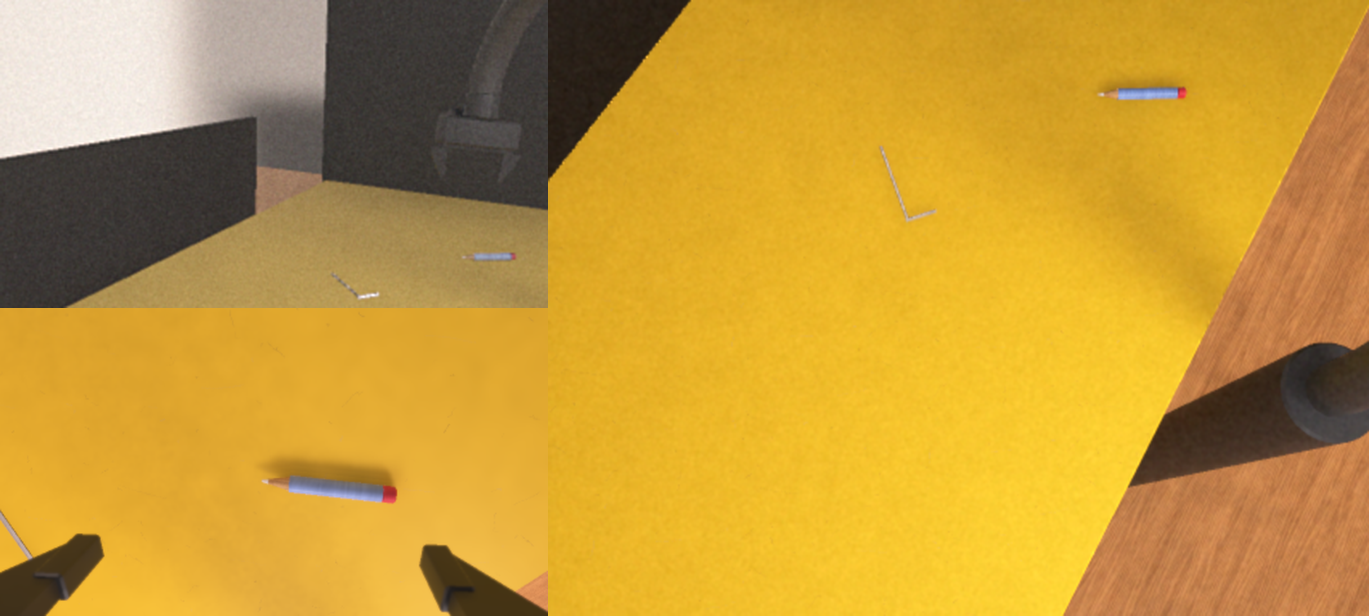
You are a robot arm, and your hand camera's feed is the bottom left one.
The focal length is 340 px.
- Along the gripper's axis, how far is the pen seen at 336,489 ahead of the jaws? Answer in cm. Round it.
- 11 cm
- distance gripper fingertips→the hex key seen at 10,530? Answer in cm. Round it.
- 28 cm
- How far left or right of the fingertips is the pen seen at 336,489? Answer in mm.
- Right by 33 mm
